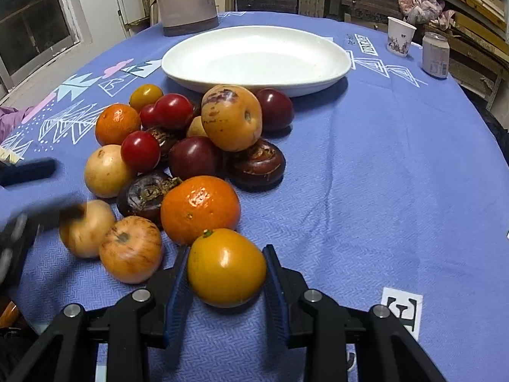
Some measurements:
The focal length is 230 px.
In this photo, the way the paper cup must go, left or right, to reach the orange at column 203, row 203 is left.
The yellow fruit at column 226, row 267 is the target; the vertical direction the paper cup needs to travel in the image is down.
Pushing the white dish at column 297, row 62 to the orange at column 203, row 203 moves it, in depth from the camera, closer
